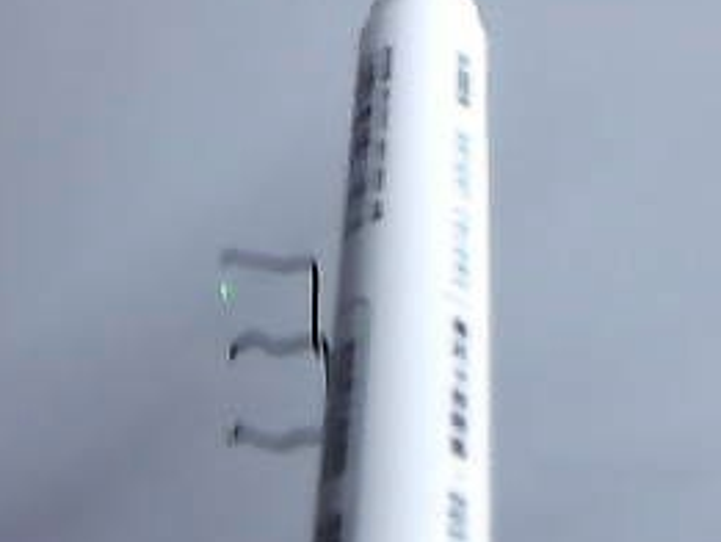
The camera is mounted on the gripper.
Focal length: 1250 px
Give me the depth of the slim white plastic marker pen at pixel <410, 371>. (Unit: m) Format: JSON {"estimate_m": 0.110}
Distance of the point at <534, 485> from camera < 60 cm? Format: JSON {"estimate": true}
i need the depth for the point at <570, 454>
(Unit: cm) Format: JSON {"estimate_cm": 35.8}
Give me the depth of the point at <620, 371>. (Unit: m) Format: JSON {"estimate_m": 0.346}
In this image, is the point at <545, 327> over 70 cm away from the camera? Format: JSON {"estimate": false}
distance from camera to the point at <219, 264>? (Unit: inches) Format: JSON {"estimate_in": 15.4}
